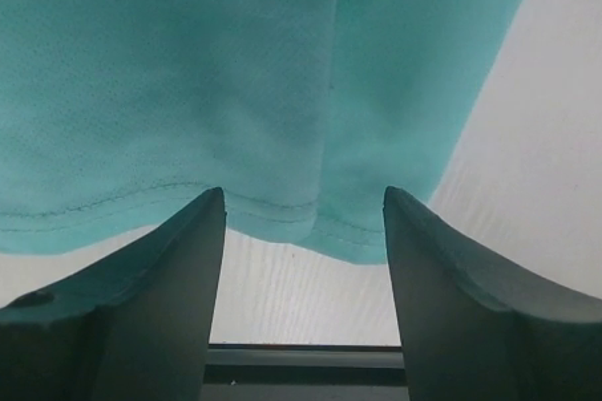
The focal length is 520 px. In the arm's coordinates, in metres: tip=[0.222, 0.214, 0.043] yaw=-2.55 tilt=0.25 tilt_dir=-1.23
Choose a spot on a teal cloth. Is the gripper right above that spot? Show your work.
Teal cloth: pixel (145, 11)
Spot straight below the gripper: (302, 176)
Offset right in the image ≈ -0.039 m
Offset up in the image ≈ 0.051 m
Image right, in the arm's axes = (cos(yaw), sin(yaw)) = (cos(-2.55), sin(-2.55)) = (-0.830, -0.558)
Image up, in the arm's axes = (-sin(yaw), cos(yaw)) = (0.558, -0.830)
Move = offset right × image right + offset up × image up = -0.039 × (-0.830, -0.558) + 0.051 × (0.558, -0.830) = (0.061, -0.021) m
New position = tip + move = (0.222, 0.214) + (0.061, -0.021) = (0.283, 0.193) m
Distance to move = √(0.061² + (-0.021)²) = 0.065 m
Lined up (within 0.02 m)? 0.065 ≥ 0.02, so no
